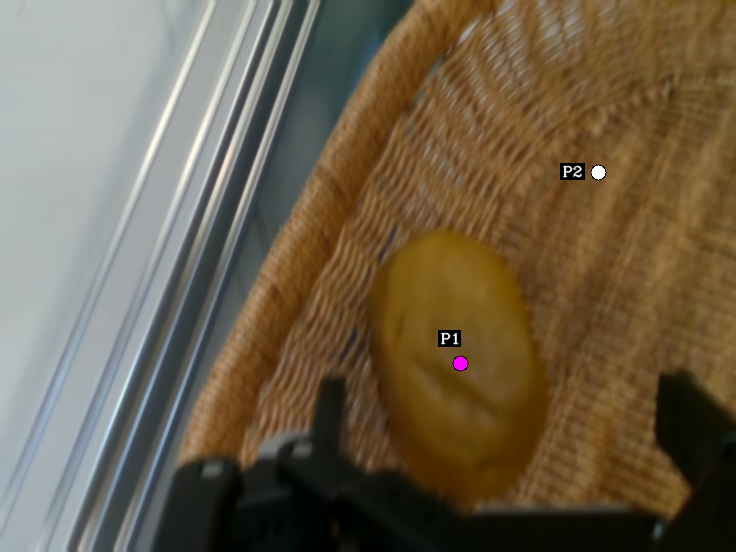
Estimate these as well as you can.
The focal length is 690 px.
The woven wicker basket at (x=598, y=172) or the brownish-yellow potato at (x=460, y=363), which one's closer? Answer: the brownish-yellow potato
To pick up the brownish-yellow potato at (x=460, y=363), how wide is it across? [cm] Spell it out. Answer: five centimetres
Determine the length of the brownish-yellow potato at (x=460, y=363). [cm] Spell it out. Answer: nine centimetres
